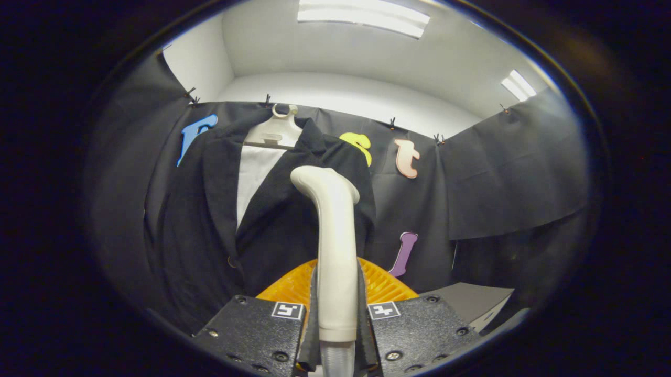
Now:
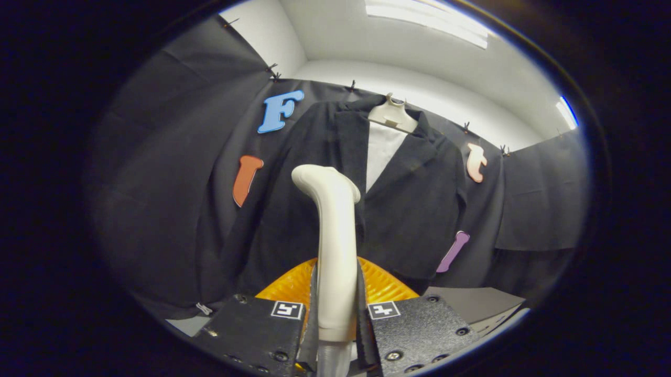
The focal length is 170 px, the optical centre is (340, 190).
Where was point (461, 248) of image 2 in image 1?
[412, 248]
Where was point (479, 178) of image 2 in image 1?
[413, 173]
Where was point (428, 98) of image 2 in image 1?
[351, 100]
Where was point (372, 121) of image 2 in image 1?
[247, 145]
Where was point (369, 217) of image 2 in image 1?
[246, 260]
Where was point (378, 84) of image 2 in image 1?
[301, 93]
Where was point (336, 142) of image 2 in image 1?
[202, 178]
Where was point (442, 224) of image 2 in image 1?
hidden
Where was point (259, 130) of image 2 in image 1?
[177, 163]
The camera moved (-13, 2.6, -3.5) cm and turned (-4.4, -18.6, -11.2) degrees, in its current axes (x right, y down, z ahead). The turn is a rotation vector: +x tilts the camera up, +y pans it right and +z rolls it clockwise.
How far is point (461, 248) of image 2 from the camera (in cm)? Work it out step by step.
Match in image 1: (412, 248)
Lens distortion: too large to triangulate
Depth by eye: about 73.7 cm
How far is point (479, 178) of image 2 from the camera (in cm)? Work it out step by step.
Match in image 1: (413, 173)
Lens distortion: too large to triangulate
Depth by eye: about 74.6 cm
